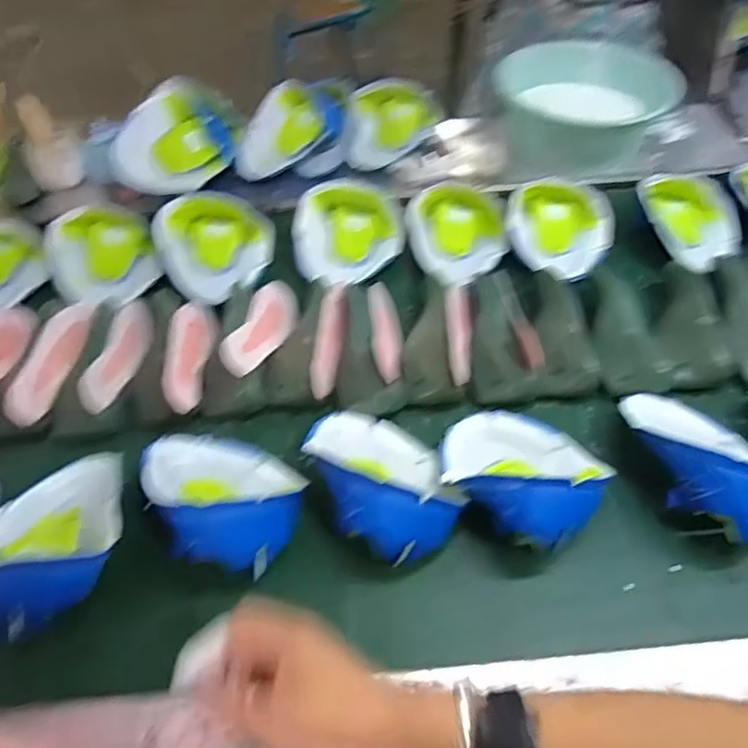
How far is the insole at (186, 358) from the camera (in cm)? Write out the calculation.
Endpoints: (200, 302), (173, 412)
Physical span ≈ 15.1 cm
Span in pixels = √((200 − 173)² + (412 − 302)²) = 113 px
Focal length ≈ 610 px
Distance from the camera = focal length × physical span / span in pixels = 610 × 15.1 / 113 = 81.5 cm
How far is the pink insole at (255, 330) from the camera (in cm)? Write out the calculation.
Endpoints: (290, 287), (231, 374)
Physical span ≈ 14.6 cm
Span in pixels = √((290 − 231)² + (374 − 287)²) = 105 px
Distance from the camera = focal length × physical span / span in pixels = 610 × 14.6 / 105 = 84.8 cm
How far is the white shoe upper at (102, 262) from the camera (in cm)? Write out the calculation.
Endpoints: (46, 261), (159, 262)
Physical span ≈ 17.4 cm
Span in pixels = √((159 − 46)² + (262 − 261)²) = 113 px
Distance from the camera = focal length × physical span / span in pixels = 610 × 17.4 / 113 = 93.9 cm
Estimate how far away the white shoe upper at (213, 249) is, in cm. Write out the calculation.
Endpoints: (152, 238), (275, 238)
Physical span ≈ 19.5 cm
Span in pixels = 275 − 152 = 123 px
Distance from the camera = focal length × physical span / span in pixels = 610 × 19.5 / 123 = 96.7 cm
